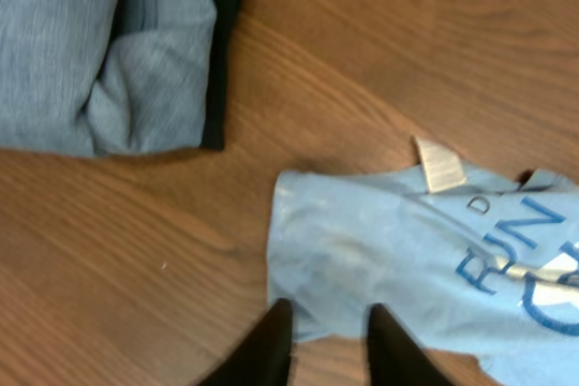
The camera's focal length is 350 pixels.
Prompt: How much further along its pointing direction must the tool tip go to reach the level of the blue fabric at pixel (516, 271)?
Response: 14.2 centimeters

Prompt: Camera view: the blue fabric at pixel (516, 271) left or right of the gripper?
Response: Right

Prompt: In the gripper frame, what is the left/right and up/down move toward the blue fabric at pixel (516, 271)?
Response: 14.1 centimeters to the right, 9.8 centimeters down

